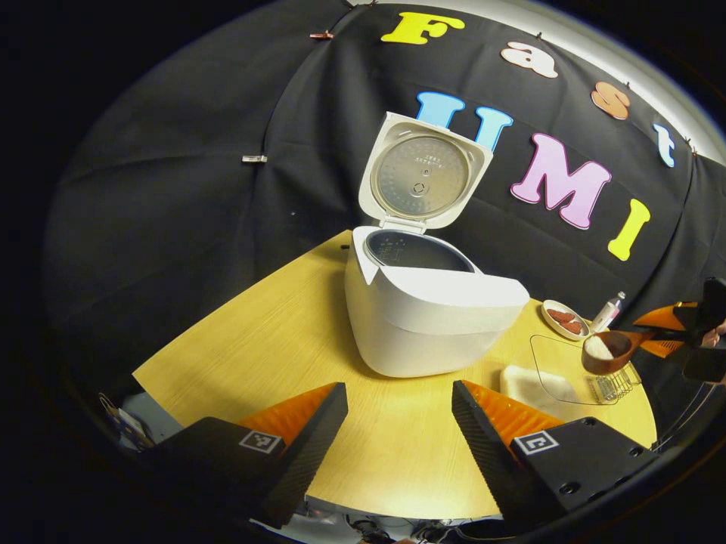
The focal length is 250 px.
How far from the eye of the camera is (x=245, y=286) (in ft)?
3.167

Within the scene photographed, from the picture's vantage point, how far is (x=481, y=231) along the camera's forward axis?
0.764 metres

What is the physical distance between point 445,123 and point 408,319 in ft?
2.536

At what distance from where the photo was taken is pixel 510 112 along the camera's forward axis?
0.524 meters

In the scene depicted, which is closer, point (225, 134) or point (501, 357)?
point (501, 357)

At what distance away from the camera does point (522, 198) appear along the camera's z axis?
657 mm

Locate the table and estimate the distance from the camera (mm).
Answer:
(252,347), 334 mm

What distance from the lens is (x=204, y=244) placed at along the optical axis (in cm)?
72.7

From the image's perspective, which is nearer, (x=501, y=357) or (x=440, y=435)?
(x=440, y=435)

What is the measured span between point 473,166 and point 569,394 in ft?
1.873

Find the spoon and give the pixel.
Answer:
(606, 352)

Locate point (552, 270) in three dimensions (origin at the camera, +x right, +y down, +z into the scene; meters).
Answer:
(0.711, -0.009, 0.710)

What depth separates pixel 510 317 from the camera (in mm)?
272

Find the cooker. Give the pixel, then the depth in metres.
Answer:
[426,302], 0.232 metres

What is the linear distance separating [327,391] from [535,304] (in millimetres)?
808

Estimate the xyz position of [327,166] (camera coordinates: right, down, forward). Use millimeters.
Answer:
(-145, -443, 818)

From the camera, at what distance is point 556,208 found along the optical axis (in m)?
0.615

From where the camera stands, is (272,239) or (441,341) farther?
(272,239)

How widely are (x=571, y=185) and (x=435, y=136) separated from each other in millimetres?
608

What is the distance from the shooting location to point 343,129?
0.735m
